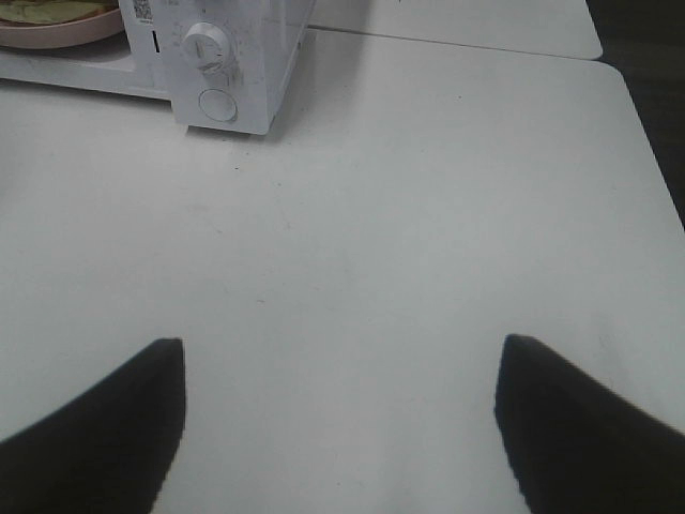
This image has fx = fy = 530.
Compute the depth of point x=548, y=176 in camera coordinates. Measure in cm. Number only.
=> 54.3
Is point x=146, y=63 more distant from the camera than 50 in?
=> no
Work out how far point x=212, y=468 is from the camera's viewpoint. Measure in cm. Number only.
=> 34.0
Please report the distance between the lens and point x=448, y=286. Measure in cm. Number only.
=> 44.4
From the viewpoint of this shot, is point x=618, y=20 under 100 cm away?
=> no
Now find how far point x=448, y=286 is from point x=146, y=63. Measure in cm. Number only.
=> 33.2
